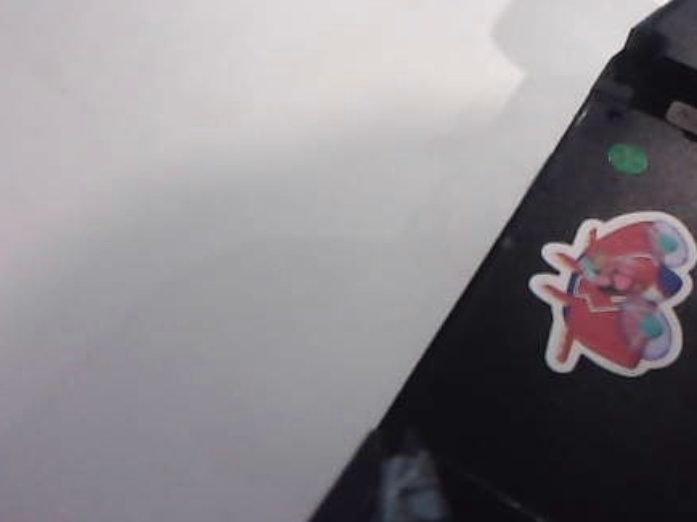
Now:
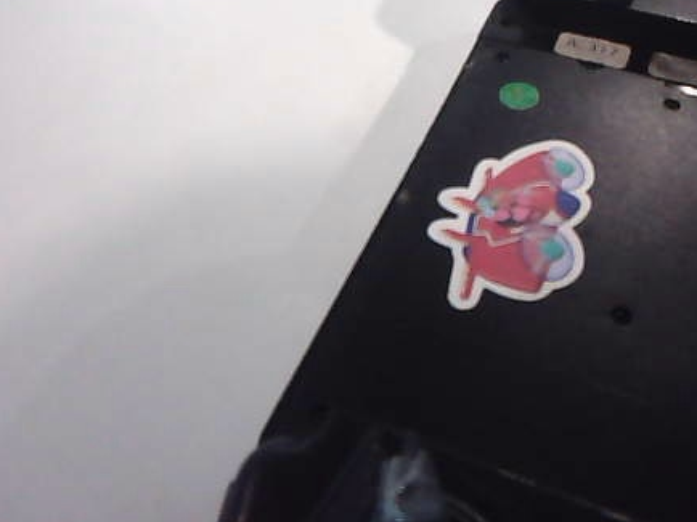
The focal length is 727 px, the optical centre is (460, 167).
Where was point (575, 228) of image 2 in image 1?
[675, 309]
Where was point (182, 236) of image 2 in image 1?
[281, 214]
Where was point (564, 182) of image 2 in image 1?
[667, 258]
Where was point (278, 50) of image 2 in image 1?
[396, 46]
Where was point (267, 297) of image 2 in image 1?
[353, 294]
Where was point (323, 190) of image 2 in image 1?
[420, 197]
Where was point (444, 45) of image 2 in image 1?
[554, 75]
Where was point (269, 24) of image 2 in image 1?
[391, 18]
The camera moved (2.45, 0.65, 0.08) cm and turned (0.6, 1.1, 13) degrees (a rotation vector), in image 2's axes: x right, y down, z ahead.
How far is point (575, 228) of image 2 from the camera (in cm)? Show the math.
Same point in image 1: (675, 309)
Lens distortion: small
Corrected for the turn = (675, 309) rotated by (-0.6, -1.1, -13) degrees = (687, 266)
Disparity in x = 687 - 575 = 112 px
Pixels from centre = 687 - 460 = 227 px
Depth = (focal length * move right - pixels from centre * move ahead) / disparity = (727 * 2.45 - 227 * 0.08) / 112 = (1781.15 - 18.16) / 112 = 1762.99 / 112 = 15.7 cm
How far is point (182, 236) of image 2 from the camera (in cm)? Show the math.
Same point in image 1: (281, 214)
Lens distortion: small
Corrected for the turn = (281, 214) rotated by (-0.6, -1.1, -13) degrees = (282, 263)
Disparity in x = 282 - 182 = 100 px
Pixels from centre = 282 - 460 = -178 px
Depth = (focal length * move right - pixels from centre * move ahead) / disparity = (727 * 2.45 - (-178) * 0.08) / 100 = (1781.15 - (-14.24)) / 100 = 1795.39 / 100 = 18.0 cm
